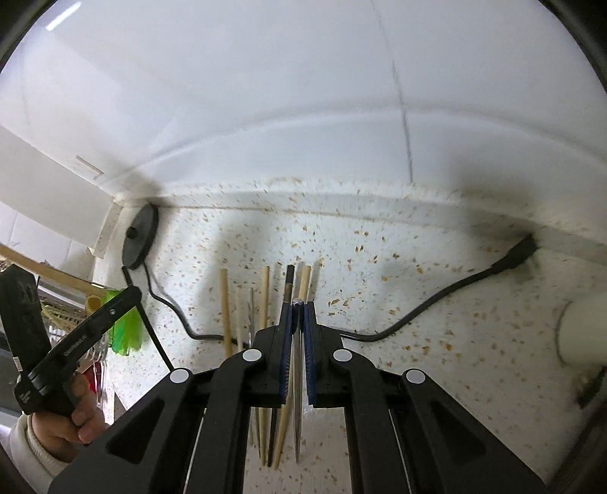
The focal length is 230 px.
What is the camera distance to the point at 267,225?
0.957ft

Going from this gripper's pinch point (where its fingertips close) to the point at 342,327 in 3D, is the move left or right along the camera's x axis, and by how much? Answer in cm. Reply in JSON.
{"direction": "right", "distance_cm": 4.0}

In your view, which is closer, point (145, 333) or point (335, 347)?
point (335, 347)

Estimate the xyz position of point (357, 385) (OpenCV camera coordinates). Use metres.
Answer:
(0.018, 0.040, 0.062)

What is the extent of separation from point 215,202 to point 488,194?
1.119ft

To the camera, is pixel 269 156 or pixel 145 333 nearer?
pixel 269 156

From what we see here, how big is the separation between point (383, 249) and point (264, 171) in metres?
0.146

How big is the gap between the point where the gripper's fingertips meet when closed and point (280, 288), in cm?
12.7

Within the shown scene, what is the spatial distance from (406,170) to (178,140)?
0.229 m

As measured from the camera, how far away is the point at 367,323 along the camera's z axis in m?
0.202

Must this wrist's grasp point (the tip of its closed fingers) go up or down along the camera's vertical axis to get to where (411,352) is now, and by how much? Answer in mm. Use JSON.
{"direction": "down", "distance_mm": 49}

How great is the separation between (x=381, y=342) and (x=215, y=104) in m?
0.245

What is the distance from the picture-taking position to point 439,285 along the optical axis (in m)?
0.182

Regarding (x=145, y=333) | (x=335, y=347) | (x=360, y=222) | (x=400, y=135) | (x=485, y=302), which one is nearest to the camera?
(x=335, y=347)

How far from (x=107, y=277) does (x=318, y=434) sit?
2.256ft

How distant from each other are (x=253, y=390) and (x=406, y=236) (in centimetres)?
19.9

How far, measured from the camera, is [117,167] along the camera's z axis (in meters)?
0.324

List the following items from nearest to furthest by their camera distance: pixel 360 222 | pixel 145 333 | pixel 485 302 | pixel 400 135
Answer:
pixel 400 135 → pixel 485 302 → pixel 360 222 → pixel 145 333

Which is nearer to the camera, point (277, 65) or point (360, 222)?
point (277, 65)

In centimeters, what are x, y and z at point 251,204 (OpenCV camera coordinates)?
(-6.3, -6.6, 29.9)

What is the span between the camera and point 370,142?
0.490ft

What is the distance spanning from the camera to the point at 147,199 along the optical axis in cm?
44.4

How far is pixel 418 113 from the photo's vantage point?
10.7 centimetres

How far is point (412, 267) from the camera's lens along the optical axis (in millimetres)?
199

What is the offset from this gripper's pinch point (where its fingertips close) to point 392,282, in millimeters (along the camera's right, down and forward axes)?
(85, -11, 75)

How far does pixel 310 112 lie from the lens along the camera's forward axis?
0.138m

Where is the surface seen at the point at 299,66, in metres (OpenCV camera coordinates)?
(0.000, -0.107, 0.102)
